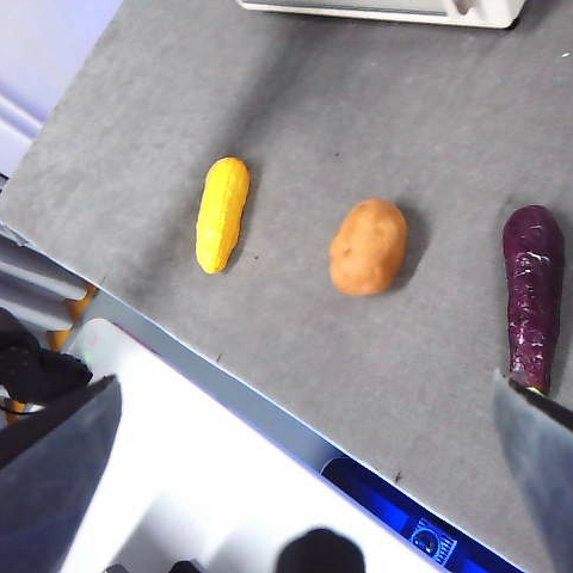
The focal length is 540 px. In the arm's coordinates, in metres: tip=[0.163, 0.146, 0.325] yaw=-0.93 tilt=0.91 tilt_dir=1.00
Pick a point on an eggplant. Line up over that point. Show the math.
Eggplant: pixel (534, 293)
Where the gripper would land: (490, 501)
Error right in the picture ≈ 0.055 m
Error up in the picture ≈ 0.136 m
Picture right, in the arm's axes = (cos(yaw), sin(yaw)) = (cos(-0.93), sin(-0.93)) = (0.598, -0.802)
Picture up, in the arm's axes = (-sin(yaw), cos(yaw)) = (0.802, 0.598)
Move = error right · picture right + error up · picture up = 0.055 · (0.598, -0.802) + 0.136 · (0.802, 0.598) = (0.142, 0.037) m
Target = tip + move = (0.163, 0.146) + (0.142, 0.037) = (0.305, 0.183) m
Distance to move = √(0.142² + 0.037²) = 0.147 m
Lined up before the move (within 0.02 m)? 0.147 ≥ 0.02, so no
